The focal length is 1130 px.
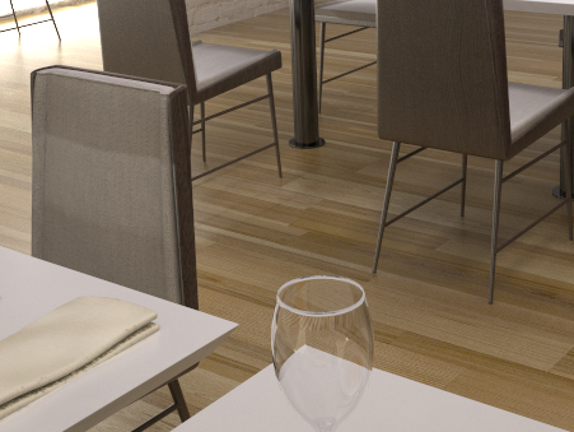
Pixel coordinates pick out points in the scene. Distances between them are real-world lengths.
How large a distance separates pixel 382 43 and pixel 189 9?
3.70m

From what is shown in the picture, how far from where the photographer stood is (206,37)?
663cm

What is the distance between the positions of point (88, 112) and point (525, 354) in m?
1.39

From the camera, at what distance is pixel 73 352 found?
1325 mm

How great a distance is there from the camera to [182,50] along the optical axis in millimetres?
3649

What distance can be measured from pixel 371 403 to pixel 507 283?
84.2 inches

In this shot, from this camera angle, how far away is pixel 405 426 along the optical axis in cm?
119

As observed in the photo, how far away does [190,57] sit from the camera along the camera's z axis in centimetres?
368

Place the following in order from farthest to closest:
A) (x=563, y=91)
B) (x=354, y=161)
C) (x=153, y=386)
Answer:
(x=354, y=161)
(x=563, y=91)
(x=153, y=386)

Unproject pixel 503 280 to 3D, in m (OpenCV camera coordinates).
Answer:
(0.62, 0.18, 3.32)

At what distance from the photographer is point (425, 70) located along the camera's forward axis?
310 centimetres

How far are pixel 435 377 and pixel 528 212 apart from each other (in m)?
1.16

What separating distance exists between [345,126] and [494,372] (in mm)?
2134

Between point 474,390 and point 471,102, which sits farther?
point 471,102

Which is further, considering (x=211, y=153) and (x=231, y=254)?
(x=211, y=153)

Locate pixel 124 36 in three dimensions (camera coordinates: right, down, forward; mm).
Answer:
(-554, -608, 3778)

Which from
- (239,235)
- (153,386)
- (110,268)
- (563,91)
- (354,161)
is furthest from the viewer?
(354,161)

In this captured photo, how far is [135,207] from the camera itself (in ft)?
6.64

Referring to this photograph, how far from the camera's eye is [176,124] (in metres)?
1.93

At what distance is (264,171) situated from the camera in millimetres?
4301

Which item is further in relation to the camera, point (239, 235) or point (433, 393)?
point (239, 235)

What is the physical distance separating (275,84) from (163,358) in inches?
168

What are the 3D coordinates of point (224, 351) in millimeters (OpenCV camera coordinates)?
(-163, 346, 2975)
